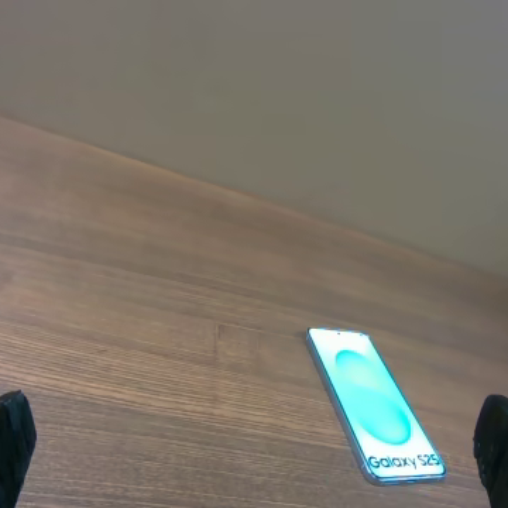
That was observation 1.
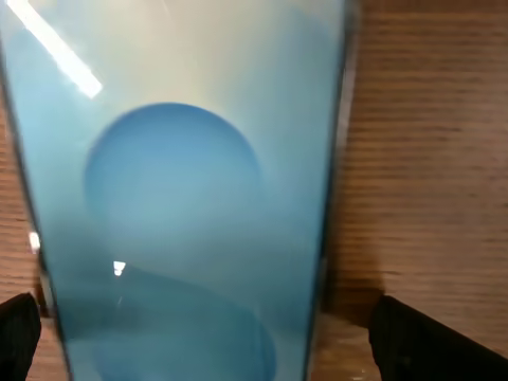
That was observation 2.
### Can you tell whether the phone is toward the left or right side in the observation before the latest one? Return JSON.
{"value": "right"}

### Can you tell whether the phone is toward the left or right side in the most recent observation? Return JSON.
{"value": "left"}

